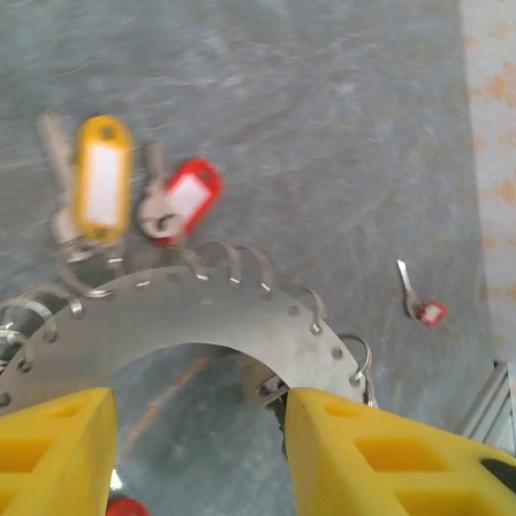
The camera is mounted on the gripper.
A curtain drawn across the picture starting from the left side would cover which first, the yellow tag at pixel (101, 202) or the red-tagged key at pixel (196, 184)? the yellow tag
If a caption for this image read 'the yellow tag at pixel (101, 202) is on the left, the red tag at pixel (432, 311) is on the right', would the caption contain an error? no
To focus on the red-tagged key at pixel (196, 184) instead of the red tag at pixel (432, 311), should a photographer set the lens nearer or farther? nearer
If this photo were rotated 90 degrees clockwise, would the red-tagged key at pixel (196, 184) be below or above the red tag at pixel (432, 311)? above
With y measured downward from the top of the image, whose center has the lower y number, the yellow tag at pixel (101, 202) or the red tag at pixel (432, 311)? the yellow tag
